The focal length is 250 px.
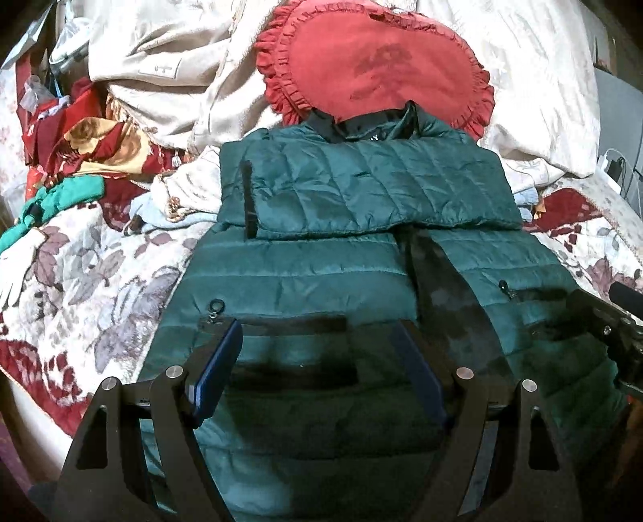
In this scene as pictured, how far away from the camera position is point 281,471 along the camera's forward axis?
0.100 m

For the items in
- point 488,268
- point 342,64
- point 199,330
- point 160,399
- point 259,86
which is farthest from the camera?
point 259,86

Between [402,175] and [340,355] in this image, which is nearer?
[340,355]

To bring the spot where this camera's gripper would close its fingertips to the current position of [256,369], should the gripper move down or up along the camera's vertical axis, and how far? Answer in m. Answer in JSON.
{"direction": "down", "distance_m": 0.036}

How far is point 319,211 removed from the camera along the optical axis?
246 millimetres

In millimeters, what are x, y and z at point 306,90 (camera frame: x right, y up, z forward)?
(-19, 276, 326)

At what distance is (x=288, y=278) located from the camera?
0.209 m

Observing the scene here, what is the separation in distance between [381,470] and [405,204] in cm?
23.9

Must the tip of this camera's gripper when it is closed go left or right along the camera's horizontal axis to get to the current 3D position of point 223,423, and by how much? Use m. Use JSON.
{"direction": "left", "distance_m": 0.059}

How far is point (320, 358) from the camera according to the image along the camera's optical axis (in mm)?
156

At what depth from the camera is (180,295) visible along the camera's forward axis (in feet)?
0.647

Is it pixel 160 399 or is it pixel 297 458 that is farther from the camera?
pixel 297 458

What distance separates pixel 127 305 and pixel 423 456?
30.9 centimetres

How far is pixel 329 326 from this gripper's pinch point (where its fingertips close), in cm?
4.6

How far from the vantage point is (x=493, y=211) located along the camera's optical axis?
0.849 feet

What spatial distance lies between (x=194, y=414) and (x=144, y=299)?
0.693 ft

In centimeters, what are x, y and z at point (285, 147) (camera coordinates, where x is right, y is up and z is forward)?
(-4.6, 16.1, 31.8)

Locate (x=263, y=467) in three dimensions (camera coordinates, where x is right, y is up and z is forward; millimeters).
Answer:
(-31, -115, 102)

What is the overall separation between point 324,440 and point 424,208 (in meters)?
0.238

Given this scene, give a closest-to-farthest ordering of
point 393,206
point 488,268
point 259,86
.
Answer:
point 488,268
point 393,206
point 259,86

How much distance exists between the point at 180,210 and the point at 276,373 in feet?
0.970

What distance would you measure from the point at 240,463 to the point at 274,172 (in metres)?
0.276

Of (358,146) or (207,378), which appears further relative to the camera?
(358,146)

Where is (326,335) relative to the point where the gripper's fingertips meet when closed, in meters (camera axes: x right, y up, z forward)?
(0.006, -0.016, 0.039)

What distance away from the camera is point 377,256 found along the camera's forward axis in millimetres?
227

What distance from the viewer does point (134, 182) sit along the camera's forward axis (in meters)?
0.442

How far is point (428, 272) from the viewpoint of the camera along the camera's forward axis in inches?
7.87
